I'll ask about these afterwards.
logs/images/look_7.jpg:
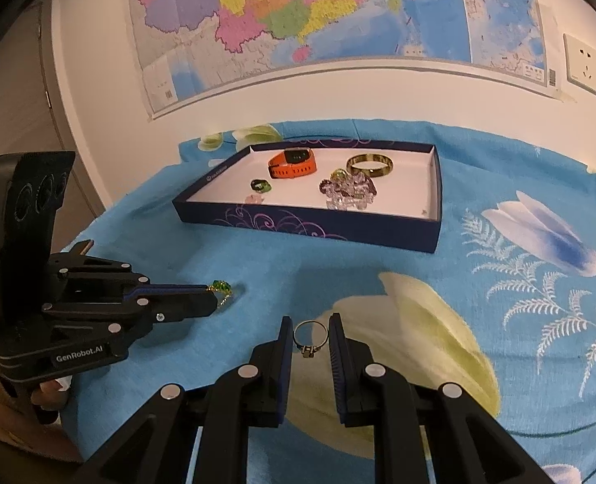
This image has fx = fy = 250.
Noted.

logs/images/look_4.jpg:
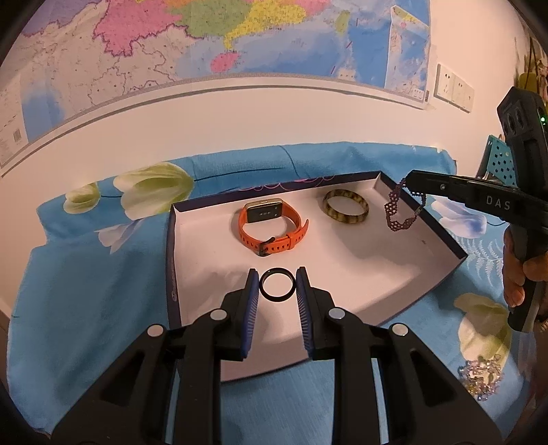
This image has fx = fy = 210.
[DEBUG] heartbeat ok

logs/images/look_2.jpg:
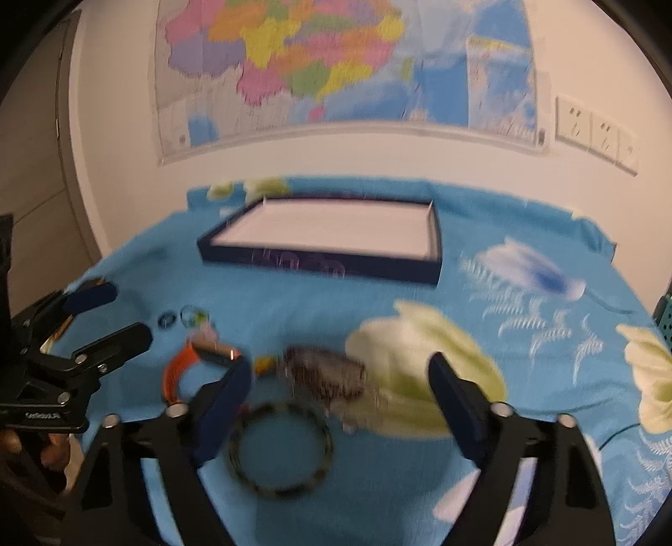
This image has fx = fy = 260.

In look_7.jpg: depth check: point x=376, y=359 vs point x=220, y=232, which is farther Point x=220, y=232.
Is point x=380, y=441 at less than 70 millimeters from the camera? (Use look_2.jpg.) No.
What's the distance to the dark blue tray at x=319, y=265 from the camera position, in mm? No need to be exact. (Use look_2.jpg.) 262 millimeters.
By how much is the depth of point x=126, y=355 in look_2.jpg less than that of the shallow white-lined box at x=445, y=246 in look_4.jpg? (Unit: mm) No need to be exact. 93 millimeters.
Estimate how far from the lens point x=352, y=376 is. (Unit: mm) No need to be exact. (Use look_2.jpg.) 164 millimeters.
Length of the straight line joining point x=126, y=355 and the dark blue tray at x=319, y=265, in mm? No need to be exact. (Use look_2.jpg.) 197 millimeters.
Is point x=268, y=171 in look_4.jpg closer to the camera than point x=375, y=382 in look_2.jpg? No.
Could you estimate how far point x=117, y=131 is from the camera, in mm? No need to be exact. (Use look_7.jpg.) 716 millimeters.
